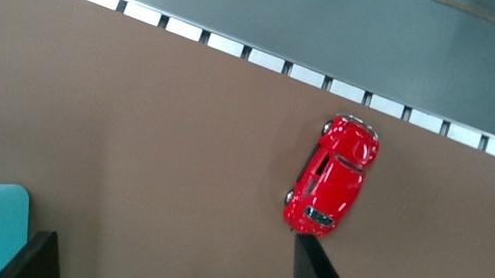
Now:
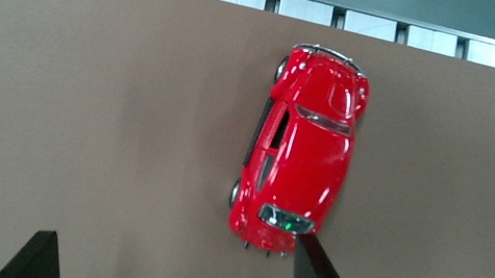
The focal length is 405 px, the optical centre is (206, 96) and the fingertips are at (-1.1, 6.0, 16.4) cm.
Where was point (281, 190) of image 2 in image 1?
[318, 199]
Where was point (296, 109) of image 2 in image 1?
[333, 154]
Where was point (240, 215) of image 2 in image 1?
[291, 210]
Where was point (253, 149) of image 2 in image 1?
[303, 173]
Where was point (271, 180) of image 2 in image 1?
[313, 193]
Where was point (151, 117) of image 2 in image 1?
[244, 144]
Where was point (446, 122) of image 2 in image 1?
[426, 174]
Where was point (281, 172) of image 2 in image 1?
[319, 188]
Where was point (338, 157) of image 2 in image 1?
[354, 185]
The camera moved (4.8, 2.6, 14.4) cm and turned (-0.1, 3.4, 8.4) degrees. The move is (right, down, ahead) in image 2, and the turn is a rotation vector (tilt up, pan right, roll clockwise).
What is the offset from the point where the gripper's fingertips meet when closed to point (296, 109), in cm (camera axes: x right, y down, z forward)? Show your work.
Match in image 1: (333, 154)
Lens distortion: small
With the camera's turn undone = (333, 154) rotated by (0.1, -3.4, -8.4) degrees = (314, 135)
Disparity in y = 135 - 109 = 26 px
Pixels from centre = 135 - 96 = 39 px
Depth = (focal length * move down - pixels from centre * move ahead) / disparity = (405 * 2.6 - 39 * 14.4) / 26 = (1053 - 561.6) / 26 = 491.4 / 26 = 18.9 cm
Right of the camera = (x - centre x) * depth / focal length = (296 - 206) * 18.9 / 405 = 4.2 cm
Down from the camera = (y - centre y) * depth / focal length = (109 - 96) * 18.9 / 405 = 0.6 cm
Offset = (right, down, depth) - fingertips = (4.2, 0.6, 18.9) - (-1.1, 6.0, 16.4) = (5.3, -5.4, 2.5) cm
Between the fingers? no
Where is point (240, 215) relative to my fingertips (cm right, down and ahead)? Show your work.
Match in image 1: (291, 210)
Lens distortion: small
With the camera's turn undone = (291, 210) rotated by (0.1, -3.4, -8.4) degrees = (282, 196)
Disparity in x = 282 - 240 = 42 px
Pixels from centre = 282 - 206 = 76 px
Depth = (focal length * move right - pixels from centre * move ahead) / disparity = (405 * 4.8 - 76 * 14.4) / 42 = (1944 - 1094.4) / 42 = 849.6 / 42 = 20.2 cm
Right of the camera = (x - centre x) * depth / focal length = (240 - 206) * 20.2 / 405 = 1.7 cm
Down from the camera = (y - centre y) * depth / focal length = (215 - 96) * 20.2 / 405 = 5.9 cm
Offset = (right, down, depth) - fingertips = (1.7, 5.9, 20.2) - (-1.1, 6.0, 16.4) = (2.8, -0.1, 3.8) cm
Between the fingers? no
